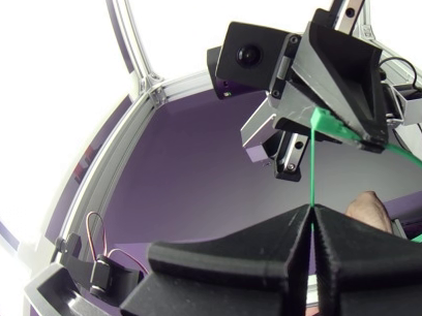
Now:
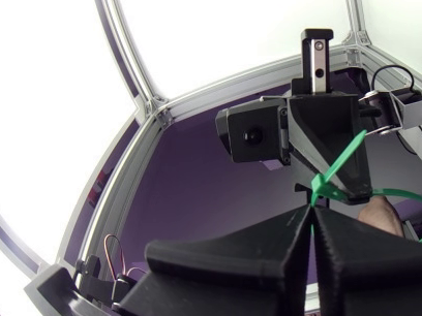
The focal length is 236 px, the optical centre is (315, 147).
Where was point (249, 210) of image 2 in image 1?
[236, 197]
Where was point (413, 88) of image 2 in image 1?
[415, 85]
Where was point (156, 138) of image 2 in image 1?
[148, 117]
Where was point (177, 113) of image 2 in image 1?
[171, 92]
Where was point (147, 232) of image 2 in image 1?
[131, 214]
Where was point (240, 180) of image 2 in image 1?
[228, 166]
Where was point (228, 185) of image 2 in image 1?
[216, 171]
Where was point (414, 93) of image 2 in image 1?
[416, 90]
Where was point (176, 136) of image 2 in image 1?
[168, 118]
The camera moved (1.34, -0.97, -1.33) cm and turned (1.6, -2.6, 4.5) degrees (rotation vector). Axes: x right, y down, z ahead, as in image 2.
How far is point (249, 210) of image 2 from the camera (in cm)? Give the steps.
In image 1: (236, 197)
Lens distortion: too large to triangulate
Estimated depth ≈ 153.0 cm
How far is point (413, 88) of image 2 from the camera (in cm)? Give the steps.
In image 1: (415, 85)
Lens distortion: too large to triangulate
Estimated depth ≈ 44.0 cm
